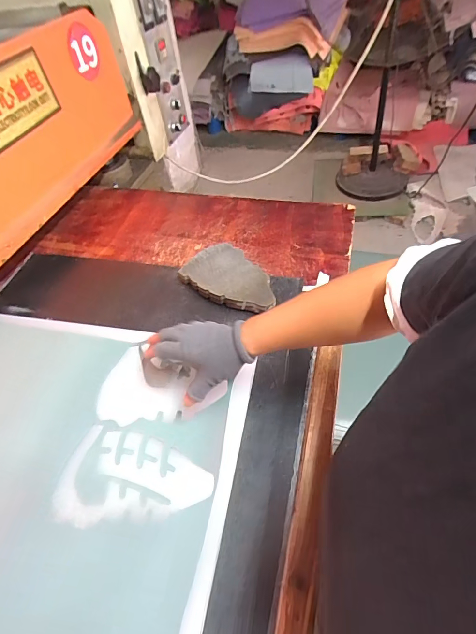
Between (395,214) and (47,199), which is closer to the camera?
(47,199)

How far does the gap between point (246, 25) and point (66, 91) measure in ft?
6.165

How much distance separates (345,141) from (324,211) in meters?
1.989

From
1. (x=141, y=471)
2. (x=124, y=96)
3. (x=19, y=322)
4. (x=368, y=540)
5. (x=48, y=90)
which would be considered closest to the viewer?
(x=368, y=540)

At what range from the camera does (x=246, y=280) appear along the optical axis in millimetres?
630

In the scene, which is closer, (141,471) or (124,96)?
(141,471)

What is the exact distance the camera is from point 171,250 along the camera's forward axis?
74.8cm

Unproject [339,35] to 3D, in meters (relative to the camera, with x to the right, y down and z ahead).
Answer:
(0.583, -1.616, 2.060)

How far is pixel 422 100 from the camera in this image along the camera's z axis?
2.206 meters

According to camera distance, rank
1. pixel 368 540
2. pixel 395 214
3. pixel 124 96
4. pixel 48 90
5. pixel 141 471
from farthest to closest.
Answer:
pixel 395 214 → pixel 124 96 → pixel 48 90 → pixel 141 471 → pixel 368 540

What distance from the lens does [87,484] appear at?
1.418ft

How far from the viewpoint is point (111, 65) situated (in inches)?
33.66

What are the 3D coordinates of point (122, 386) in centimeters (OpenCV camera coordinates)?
(-16.1, 9.7, 50.2)

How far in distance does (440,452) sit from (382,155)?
7.509 ft

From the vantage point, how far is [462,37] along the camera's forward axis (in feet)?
6.211

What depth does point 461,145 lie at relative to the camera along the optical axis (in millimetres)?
2149

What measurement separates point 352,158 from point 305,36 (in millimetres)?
720

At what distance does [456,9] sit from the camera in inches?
79.59

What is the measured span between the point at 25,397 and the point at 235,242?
467 millimetres

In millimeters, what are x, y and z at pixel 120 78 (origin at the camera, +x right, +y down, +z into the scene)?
(-291, -590, 888)

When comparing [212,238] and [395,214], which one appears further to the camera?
[395,214]

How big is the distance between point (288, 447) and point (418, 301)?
0.878 feet

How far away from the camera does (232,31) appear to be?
2174 millimetres
